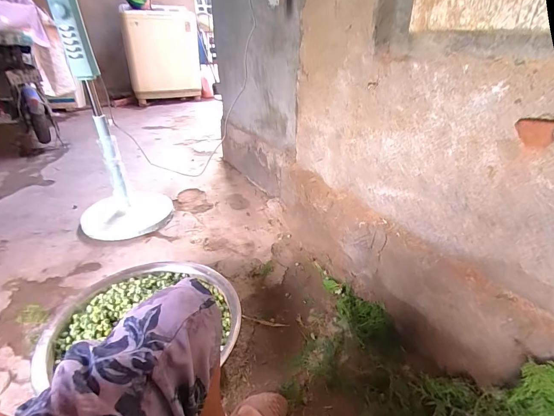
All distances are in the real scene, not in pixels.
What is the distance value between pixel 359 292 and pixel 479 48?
69.8cm

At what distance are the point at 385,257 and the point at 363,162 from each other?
0.290 m

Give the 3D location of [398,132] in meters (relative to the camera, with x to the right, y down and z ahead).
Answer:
(0.316, -0.195, 0.844)

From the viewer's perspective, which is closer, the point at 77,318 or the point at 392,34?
the point at 77,318

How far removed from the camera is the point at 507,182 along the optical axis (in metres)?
0.644

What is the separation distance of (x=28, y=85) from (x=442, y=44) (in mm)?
2222

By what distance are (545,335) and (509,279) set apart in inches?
4.56

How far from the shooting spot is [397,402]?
68.3 centimetres

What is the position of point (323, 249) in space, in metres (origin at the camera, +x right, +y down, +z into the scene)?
(0.167, 0.149, 1.143)

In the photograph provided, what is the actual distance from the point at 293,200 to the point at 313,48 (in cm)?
55.0

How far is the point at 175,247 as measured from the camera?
121.8 centimetres

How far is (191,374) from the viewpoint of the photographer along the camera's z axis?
36.3 cm

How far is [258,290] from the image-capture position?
3.389 ft

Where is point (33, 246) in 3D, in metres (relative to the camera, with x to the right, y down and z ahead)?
(-0.939, 0.150, 1.201)

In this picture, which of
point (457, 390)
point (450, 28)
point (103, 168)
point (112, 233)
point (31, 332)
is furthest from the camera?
point (103, 168)

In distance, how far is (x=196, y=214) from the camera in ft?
4.618

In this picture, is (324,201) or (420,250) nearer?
(420,250)

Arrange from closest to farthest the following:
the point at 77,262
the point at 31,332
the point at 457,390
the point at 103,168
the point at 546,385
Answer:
the point at 546,385 < the point at 457,390 < the point at 31,332 < the point at 77,262 < the point at 103,168

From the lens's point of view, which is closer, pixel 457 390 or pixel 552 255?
pixel 552 255

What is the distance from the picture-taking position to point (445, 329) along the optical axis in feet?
2.557

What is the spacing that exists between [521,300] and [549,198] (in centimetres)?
21.7

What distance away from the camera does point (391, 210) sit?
0.910 metres

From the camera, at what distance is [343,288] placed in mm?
1019
